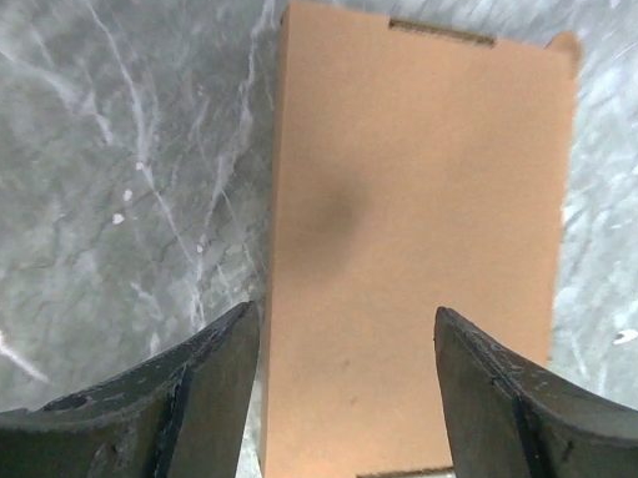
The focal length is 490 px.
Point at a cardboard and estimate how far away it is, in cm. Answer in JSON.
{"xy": [422, 135], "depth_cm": 20.5}
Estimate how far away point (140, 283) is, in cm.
21.1
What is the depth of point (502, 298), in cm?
22.6
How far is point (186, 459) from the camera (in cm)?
8.4
